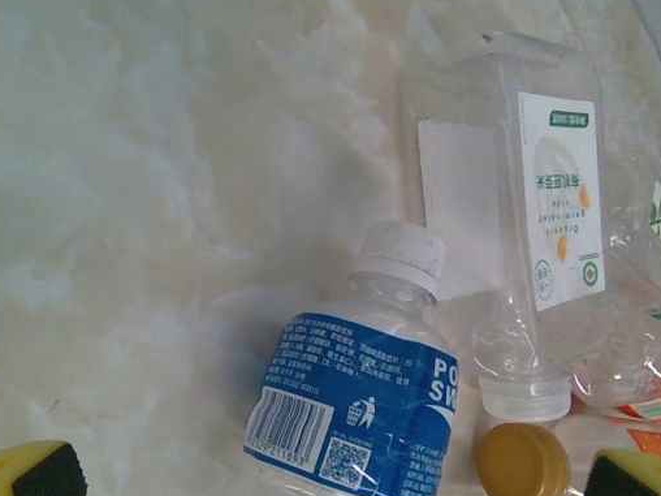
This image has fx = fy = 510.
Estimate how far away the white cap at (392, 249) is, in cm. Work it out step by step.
True size ~ 2.8 cm
Endpoints: (365, 241), (442, 265)
Size in the image = sqrt((442 - 365)**2 + (265 - 241)**2) = 81 px
Depth = focal length * true size / size in the image = 510 * 2.8 / 81 = 17.6 cm
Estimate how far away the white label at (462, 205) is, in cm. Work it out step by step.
True size ~ 8.5 cm
Endpoints: (454, 122), (471, 293)
Size in the image = sqrt((471 - 454)**2 + (293 - 122)**2) = 172 px
Depth = focal length * true size / size in the image = 510 * 8.5 / 172 = 25.2 cm
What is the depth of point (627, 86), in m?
0.376
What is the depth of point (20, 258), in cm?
14.0
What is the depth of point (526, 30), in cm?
29.4
